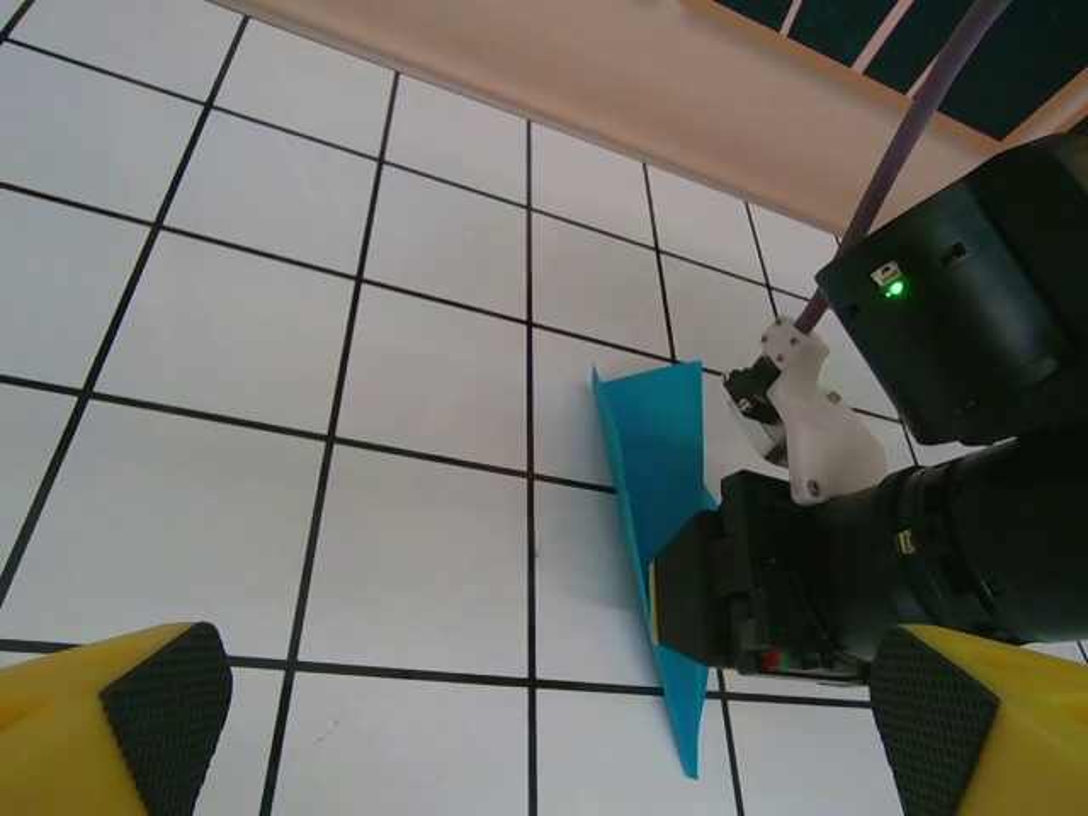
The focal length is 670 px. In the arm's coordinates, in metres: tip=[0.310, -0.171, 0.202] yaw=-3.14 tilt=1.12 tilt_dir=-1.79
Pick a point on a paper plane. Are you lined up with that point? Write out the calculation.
Paper plane: at (655, 449)
Going straight down, the gripper lands at: (321, 786)
Gap right in the image ≈ 0.143 m
Gap up in the image ≈ 0.166 m
Image right, in the arm's axes = (cos(yaw), sin(yaw)) = (cos(-3.14), sin(-3.14)) = (-1.000, -0.002)
Image up, in the arm's axes = (-sin(yaw), cos(yaw)) = (0.002, -1.000)
Move = gap right × image right + gap up × image up = 0.143 × (-1.000, -0.002) + 0.166 × (0.002, -1.000) = (-0.143, -0.166) m
Target = tip + move = (0.310, -0.171) + (-0.143, -0.166) = (0.167, -0.337) m
Length of the move = √((-0.143)² + (-0.166)²) = 0.219 m
Lined up (within 0.02 m)? 0.219 ≥ 0.02, so no
